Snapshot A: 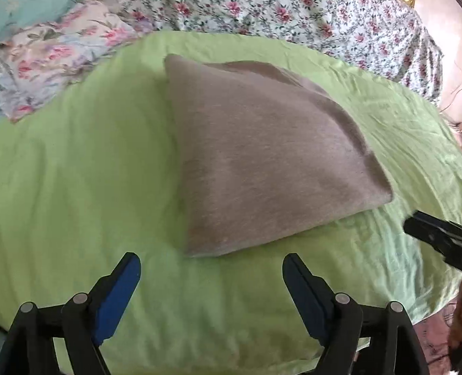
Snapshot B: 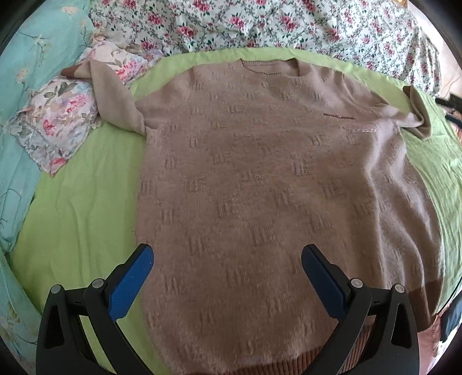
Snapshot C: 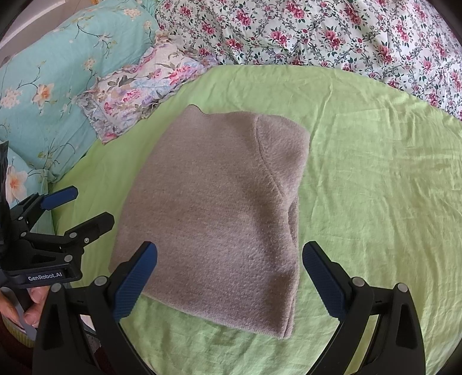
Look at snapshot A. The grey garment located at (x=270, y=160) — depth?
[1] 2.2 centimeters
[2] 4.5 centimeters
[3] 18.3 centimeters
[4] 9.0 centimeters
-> [3] 18.3 centimeters
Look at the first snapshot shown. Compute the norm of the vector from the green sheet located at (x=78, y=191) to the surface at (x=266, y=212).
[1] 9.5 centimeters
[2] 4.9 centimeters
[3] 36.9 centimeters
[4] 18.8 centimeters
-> [4] 18.8 centimeters
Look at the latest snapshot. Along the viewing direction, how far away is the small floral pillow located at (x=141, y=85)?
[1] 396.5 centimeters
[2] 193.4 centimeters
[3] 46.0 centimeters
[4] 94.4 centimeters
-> [3] 46.0 centimeters
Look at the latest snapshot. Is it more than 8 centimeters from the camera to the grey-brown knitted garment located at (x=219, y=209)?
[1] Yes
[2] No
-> [1] Yes
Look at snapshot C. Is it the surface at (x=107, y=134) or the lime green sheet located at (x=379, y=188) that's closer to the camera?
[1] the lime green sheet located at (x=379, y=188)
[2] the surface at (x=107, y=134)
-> [1] the lime green sheet located at (x=379, y=188)
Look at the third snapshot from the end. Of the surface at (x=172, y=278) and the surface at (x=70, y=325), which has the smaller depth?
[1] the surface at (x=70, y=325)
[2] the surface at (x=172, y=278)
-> [1] the surface at (x=70, y=325)
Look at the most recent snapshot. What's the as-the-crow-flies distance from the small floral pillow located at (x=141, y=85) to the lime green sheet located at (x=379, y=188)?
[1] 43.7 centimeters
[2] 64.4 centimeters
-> [2] 64.4 centimeters
